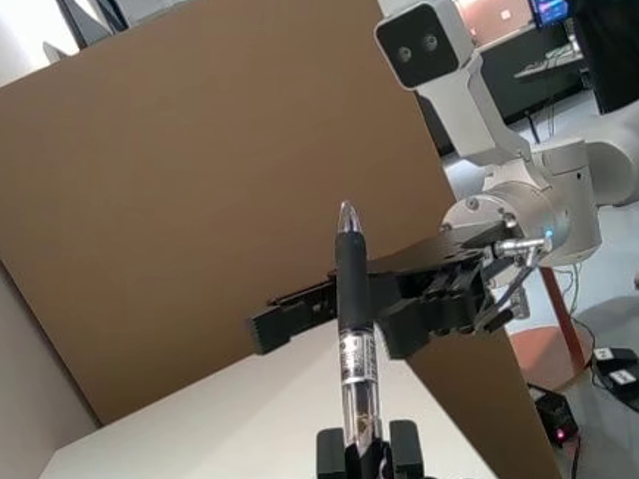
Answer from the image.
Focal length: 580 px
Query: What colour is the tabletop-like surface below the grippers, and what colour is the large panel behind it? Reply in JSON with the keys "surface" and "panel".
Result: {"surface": "white", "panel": "brown"}
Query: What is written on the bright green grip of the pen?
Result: The pen's grip is black, not green.
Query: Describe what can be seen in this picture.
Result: A gripper holds a clear pen with a dark grip upright, while a white robot arm with a black gripper reaches in from the right in front of a brown board and a white surface.
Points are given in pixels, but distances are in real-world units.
Query: need distance point column 141, row 331 to point column 629, row 360
Reply in plain English.
Result: Straight-line distance, point column 141, row 331 to point column 629, row 360: 51.6 in.
